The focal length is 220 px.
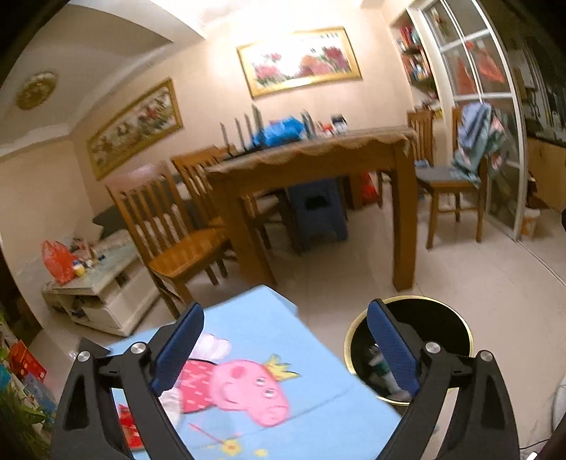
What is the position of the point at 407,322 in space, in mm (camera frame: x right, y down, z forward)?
(274, 175, 406)

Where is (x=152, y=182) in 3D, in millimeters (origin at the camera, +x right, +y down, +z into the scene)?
(-776, -359, 1067)

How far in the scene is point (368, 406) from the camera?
0.20 metres

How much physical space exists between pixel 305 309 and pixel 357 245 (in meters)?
0.67

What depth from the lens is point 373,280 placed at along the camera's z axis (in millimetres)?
1123

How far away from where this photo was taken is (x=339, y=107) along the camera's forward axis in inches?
74.01

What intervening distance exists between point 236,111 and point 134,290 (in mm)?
1949

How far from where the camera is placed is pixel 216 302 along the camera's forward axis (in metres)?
1.28

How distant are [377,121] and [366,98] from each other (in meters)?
0.29

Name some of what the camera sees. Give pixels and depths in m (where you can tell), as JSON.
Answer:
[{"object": "crumpled white scrap", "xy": [169, 400], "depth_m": 0.241}, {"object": "red packet", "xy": [129, 428]}, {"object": "blue cartoon-pig cloth", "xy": [247, 318], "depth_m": 0.425}, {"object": "white low cabinet", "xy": [103, 283], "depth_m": 0.971}]

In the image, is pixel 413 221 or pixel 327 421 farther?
pixel 413 221

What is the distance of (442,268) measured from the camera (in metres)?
1.01

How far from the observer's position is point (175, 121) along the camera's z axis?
200.5 cm

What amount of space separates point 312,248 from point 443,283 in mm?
964

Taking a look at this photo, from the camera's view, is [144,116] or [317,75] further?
[144,116]

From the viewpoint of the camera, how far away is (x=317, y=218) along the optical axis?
147.3 centimetres

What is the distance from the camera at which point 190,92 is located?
1841 millimetres

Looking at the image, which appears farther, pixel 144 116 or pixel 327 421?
pixel 144 116
